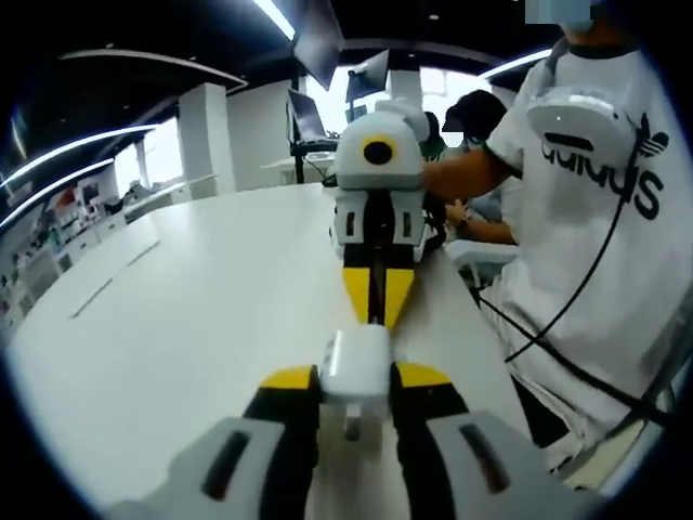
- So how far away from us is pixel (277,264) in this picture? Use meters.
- Estimated at 0.273 meters.
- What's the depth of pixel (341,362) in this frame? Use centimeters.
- 10.0 centimeters, roughly.
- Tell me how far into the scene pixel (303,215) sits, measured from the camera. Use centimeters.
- About 44.8 centimeters from the camera.
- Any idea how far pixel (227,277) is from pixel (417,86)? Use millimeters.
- ~5069 millimeters
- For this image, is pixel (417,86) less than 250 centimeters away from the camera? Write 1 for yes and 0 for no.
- 0
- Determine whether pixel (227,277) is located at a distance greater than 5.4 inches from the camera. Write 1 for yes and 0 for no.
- 1
